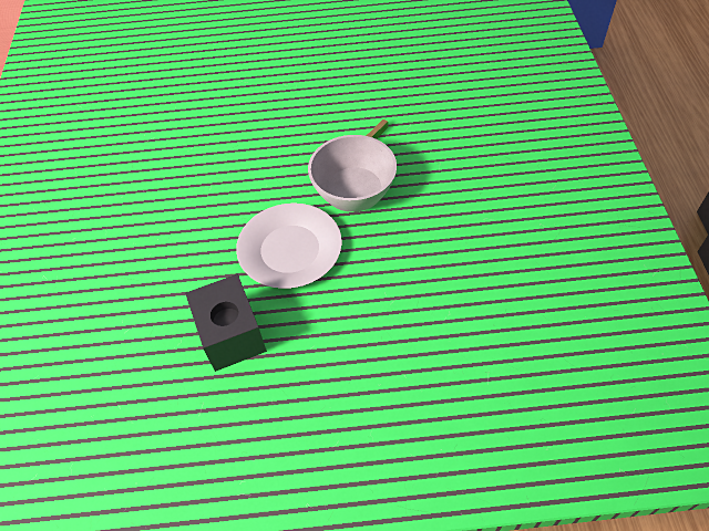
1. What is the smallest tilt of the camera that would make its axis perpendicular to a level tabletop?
35°
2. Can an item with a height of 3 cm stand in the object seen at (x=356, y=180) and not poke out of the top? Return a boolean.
true
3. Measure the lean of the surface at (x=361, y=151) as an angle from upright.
22°
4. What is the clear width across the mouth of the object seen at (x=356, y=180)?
12 cm
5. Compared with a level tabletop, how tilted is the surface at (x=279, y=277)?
21°
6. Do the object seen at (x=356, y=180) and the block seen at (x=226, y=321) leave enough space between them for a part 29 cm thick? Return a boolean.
false
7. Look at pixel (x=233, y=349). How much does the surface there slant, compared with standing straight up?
0°
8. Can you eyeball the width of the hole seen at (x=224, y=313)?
3 cm
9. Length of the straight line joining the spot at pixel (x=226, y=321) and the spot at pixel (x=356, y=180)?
31 cm
